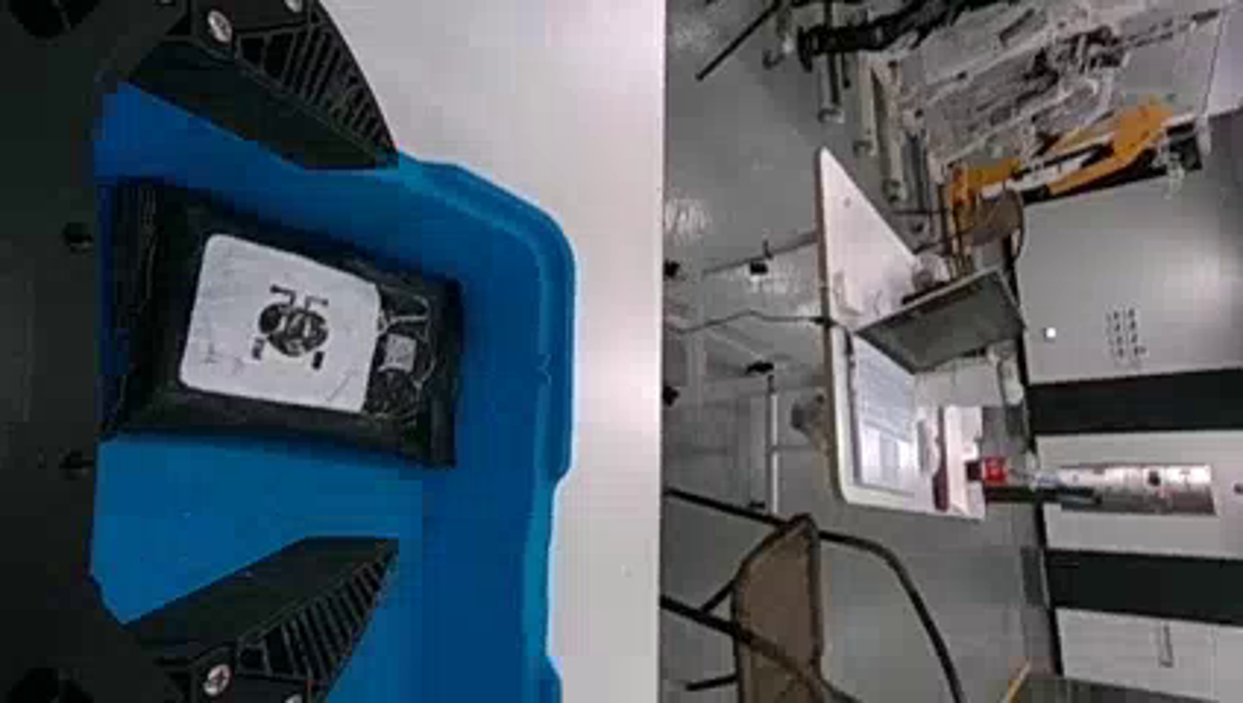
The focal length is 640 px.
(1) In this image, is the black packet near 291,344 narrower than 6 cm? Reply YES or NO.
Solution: NO
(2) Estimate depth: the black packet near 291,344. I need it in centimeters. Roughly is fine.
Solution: Maybe 24 cm.
